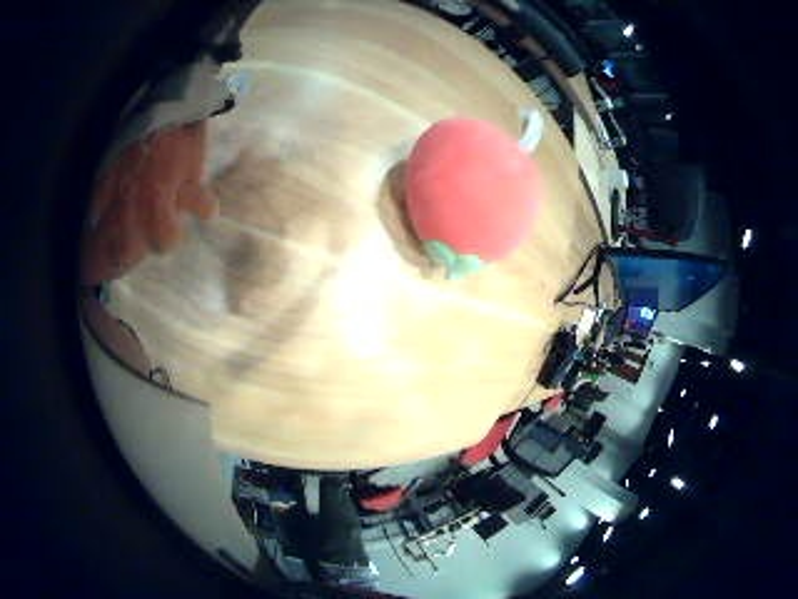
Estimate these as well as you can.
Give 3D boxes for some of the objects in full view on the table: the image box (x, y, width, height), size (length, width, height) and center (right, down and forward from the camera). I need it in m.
red plush tomato: [406, 117, 135, 160], [0.098, 0.094, 0.091], [0.041, -0.078, 0.129] m

